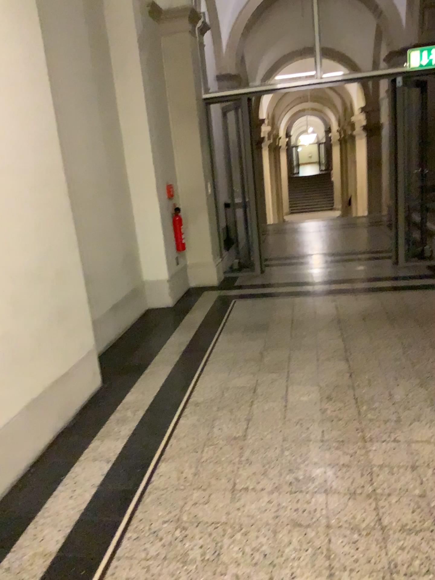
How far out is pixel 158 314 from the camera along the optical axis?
4953mm

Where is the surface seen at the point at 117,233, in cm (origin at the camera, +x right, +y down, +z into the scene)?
(-96, -49, 467)

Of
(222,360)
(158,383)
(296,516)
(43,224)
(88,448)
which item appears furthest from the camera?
(222,360)

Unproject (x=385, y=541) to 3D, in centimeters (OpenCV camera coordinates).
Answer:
(63, 96, 179)

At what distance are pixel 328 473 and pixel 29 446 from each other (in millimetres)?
1508

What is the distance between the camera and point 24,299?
2545mm

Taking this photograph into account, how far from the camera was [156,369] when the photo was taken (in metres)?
3.53

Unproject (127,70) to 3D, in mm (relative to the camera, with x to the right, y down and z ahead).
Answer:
(-864, -2057, 4645)

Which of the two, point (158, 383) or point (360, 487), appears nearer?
point (360, 487)

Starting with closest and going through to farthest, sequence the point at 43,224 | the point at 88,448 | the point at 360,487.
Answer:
the point at 360,487
the point at 88,448
the point at 43,224

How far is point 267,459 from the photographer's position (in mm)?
2338

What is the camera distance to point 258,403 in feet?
9.52

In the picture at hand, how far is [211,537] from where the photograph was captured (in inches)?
74.2

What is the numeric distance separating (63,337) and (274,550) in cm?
175

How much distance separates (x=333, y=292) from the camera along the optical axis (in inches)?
195

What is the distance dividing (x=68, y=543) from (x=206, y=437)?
2.91 ft

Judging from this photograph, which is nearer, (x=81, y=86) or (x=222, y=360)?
(x=222, y=360)

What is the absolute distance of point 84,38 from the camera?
158 inches

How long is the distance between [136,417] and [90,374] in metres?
0.58

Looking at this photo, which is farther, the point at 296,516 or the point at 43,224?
the point at 43,224

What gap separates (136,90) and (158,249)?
157cm

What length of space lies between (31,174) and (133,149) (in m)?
2.25

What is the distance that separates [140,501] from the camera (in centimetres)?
212
